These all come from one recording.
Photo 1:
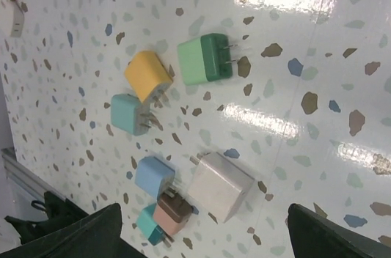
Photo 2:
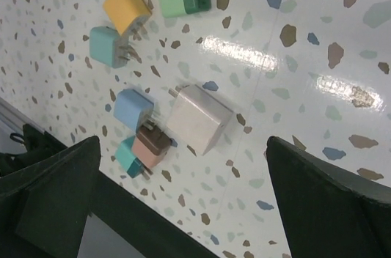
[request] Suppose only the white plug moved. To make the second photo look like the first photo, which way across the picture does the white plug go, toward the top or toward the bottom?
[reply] toward the bottom
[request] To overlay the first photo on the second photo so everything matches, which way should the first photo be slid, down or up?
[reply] up
